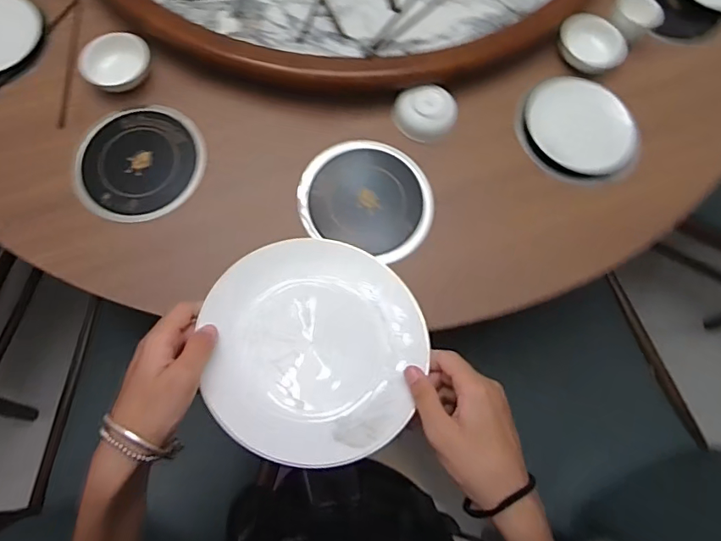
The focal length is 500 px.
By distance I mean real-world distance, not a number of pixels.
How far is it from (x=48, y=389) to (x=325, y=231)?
1.109 m

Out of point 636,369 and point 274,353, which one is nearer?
point 274,353

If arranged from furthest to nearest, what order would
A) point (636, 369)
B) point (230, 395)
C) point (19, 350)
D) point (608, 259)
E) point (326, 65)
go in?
1. point (19, 350)
2. point (636, 369)
3. point (608, 259)
4. point (326, 65)
5. point (230, 395)

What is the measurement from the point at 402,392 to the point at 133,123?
2.447 ft

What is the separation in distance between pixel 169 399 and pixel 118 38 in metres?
0.776

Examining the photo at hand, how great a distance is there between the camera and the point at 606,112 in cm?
89.1

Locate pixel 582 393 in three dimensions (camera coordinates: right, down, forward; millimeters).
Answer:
(442, 241, 1055)

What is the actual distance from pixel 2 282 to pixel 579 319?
129.9 centimetres

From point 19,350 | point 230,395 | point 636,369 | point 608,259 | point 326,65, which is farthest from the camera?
point 19,350

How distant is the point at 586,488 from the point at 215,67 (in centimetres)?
103.0

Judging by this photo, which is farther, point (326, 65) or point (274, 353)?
point (326, 65)

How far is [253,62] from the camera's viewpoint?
84.8cm

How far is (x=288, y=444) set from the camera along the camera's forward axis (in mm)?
371

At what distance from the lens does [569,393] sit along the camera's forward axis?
1.055 metres

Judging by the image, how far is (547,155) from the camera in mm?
908

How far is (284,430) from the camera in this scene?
0.379 meters

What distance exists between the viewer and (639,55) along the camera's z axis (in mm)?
1029

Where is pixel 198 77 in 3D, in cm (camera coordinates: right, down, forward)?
(-29.2, -34.7, 85.9)

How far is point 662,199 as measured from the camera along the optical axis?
3.090ft

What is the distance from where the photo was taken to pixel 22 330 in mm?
1275

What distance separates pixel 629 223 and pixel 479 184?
0.284 metres

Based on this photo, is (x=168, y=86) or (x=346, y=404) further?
(x=168, y=86)

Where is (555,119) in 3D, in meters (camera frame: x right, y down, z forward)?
(0.355, -0.279, 0.916)
